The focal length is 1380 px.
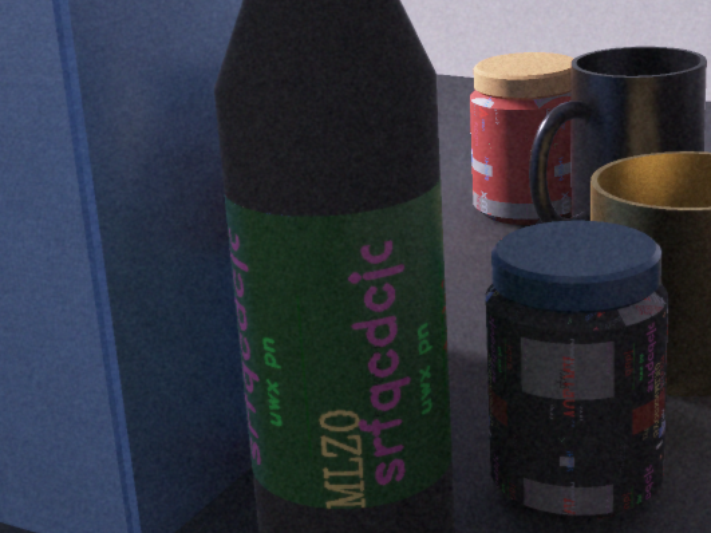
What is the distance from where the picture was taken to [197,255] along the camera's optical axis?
54.4 centimetres

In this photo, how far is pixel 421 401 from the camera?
19.09 inches

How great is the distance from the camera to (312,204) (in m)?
0.447

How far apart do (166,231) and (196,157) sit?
1.28 inches

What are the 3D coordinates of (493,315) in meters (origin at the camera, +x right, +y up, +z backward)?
(0.053, -0.019, -0.533)

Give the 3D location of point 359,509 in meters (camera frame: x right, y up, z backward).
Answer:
(0.001, -0.086, -0.488)

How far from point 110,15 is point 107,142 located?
0.044 m

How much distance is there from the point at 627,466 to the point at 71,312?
220 millimetres

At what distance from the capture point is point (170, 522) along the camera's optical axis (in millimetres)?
551

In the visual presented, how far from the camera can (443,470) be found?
1.662 feet

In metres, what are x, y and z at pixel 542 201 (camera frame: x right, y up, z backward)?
(0.103, 0.036, -0.761)

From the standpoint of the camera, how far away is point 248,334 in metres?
0.483

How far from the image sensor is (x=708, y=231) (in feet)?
1.997

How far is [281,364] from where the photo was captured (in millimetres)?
474

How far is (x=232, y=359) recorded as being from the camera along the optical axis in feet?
1.891
